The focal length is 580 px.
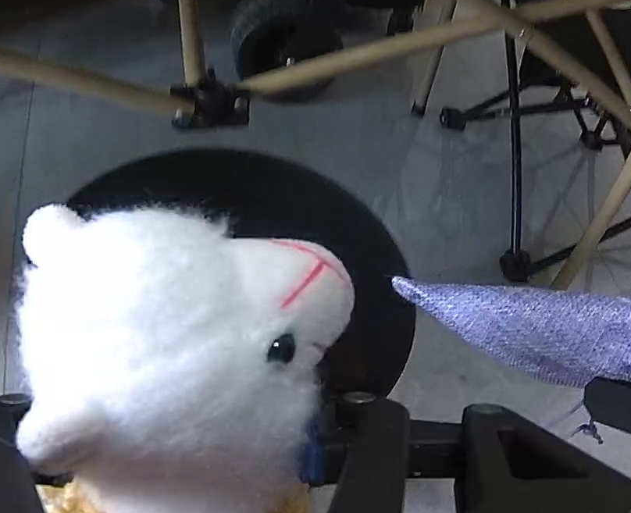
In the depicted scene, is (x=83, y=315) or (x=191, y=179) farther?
(x=191, y=179)

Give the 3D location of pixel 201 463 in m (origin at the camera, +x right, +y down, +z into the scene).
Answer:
(-0.018, 0.035, 0.092)

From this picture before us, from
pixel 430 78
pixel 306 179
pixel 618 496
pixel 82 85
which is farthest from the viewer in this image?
pixel 430 78

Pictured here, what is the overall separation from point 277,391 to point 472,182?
32.08 inches

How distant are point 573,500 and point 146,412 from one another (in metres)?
0.07

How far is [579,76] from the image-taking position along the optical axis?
15.48 inches

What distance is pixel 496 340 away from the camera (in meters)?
0.22

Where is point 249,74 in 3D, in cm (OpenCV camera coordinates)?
(-9.3, -27.1, 83.7)

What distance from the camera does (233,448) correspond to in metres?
0.09

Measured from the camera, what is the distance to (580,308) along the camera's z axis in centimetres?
19.5

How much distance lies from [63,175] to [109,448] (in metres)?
0.71

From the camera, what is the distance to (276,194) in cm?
40.1

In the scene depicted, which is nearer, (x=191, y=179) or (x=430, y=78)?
(x=191, y=179)

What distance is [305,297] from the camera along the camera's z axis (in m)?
0.10

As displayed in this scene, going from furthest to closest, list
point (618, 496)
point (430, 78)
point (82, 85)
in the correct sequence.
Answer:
point (430, 78) → point (82, 85) → point (618, 496)

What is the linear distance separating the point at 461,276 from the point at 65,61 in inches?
28.20

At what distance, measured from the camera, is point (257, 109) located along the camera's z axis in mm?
879

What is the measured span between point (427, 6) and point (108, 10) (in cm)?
70.7

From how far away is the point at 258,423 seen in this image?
0.10 meters

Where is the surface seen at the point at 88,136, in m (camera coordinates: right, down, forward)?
(-0.319, -0.172, 0.772)

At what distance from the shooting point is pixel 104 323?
0.08m

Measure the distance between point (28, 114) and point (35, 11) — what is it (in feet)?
1.18
